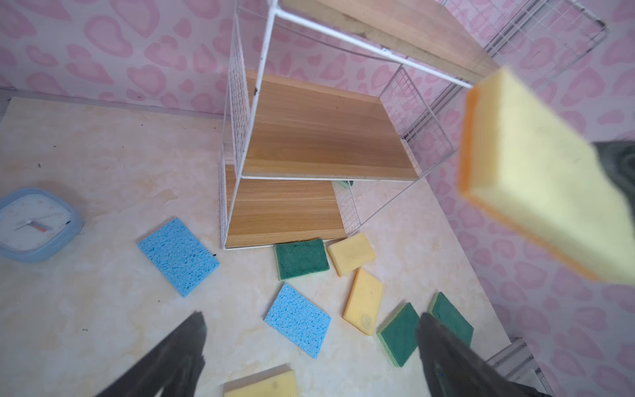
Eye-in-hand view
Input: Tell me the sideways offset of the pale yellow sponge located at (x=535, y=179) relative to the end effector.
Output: 10.4cm to the right, roughly.
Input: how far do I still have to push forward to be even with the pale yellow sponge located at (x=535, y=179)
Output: About 3.2cm.
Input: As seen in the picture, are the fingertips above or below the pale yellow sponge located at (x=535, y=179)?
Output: In the picture, the fingertips are below the pale yellow sponge located at (x=535, y=179).
